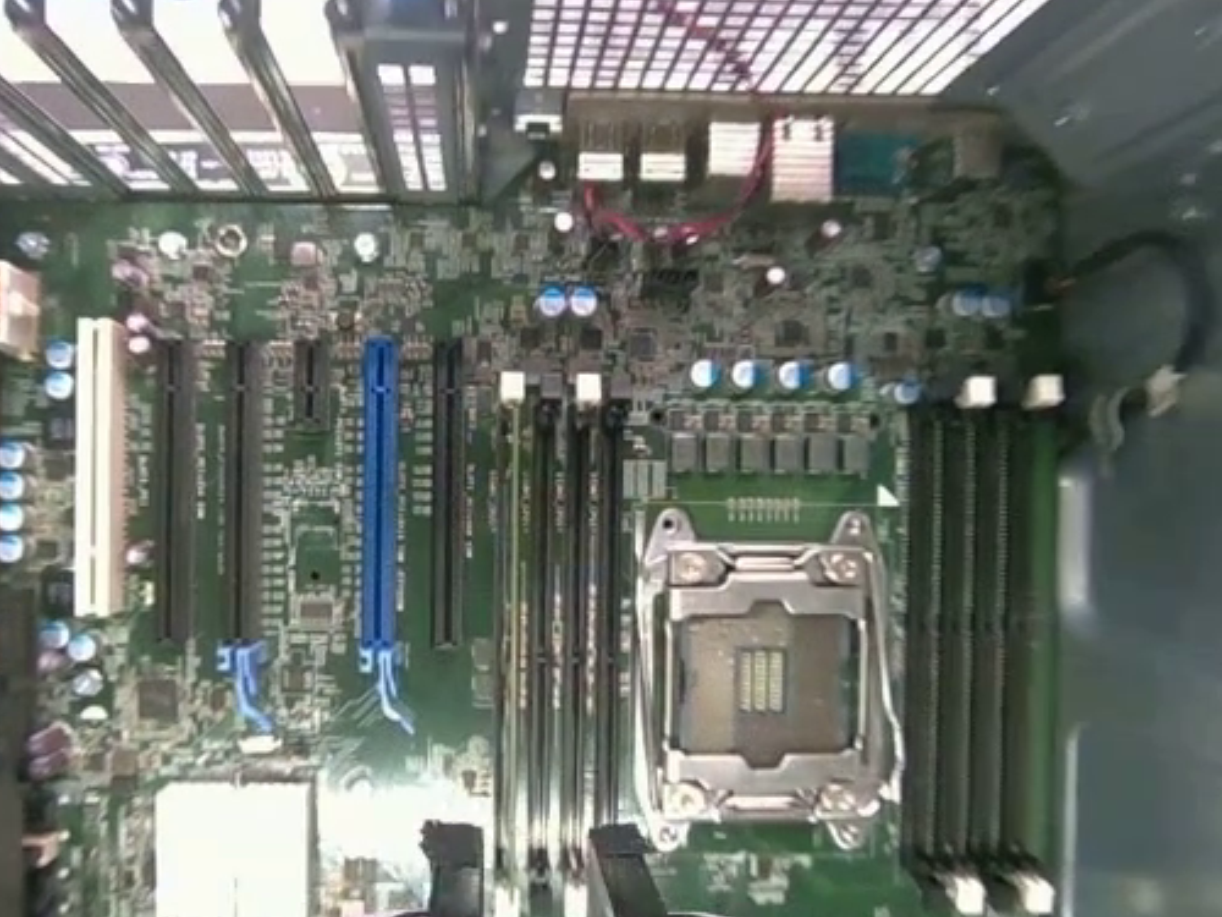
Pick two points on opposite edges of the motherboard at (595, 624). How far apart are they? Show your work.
True span ≈ 30.5 cm
Endpoints: (43, 647), (1047, 607)
Span in pixels = √((1047 - 43)² + (647 - 607)²) = 1005 px
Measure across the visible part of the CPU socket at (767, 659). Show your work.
True span ≈ 8.4 cm
Endpoints: (767, 544), (767, 820)
Span in pixels = 820 - 544 = 276 px
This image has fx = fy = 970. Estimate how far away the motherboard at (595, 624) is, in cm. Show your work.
Distance = focal length × true span / span in pixels = 970 × 30.5 / 1005 = 29.4 cm
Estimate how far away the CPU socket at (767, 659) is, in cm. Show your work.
Distance = focal length × true span / span in pixels = 970 × 8.4 / 276 = 29.5 cm
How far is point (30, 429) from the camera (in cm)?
29.0
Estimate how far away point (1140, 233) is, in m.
0.252
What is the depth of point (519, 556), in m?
0.292
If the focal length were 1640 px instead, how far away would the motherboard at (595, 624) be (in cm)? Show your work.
Distance = focal length × true span / span in pixels = 1640 × 30.5 / 1005 = 49.8 cm
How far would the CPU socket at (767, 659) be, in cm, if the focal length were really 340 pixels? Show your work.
Distance = focal length × true span / span in pixels = 340 × 8.4 / 276 = 10.3 cm
